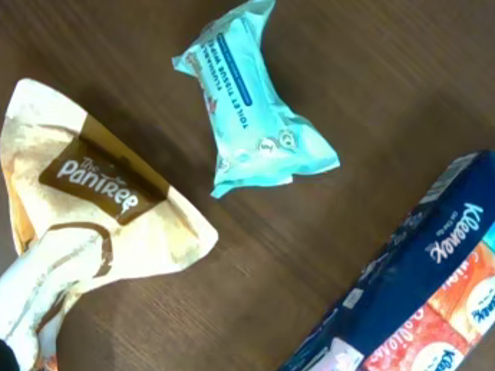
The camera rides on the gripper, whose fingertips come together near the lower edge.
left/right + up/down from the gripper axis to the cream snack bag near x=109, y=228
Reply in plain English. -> Aligning the claw with the cream snack bag near x=109, y=228 in the gripper's own frame takes 3.8 in to the left and 2.4 in down.
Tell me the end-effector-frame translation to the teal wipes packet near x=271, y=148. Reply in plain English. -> You'd move 0.1 in to the left, 0.9 in down and 7.8 in forward.
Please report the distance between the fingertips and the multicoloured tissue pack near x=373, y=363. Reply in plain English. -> About 7.5 in straight-line.
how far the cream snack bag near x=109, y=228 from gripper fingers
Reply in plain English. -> Something like 7.9 in.
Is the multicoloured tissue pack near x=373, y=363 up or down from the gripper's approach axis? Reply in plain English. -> Shift down.
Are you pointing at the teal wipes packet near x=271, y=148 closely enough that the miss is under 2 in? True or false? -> True.
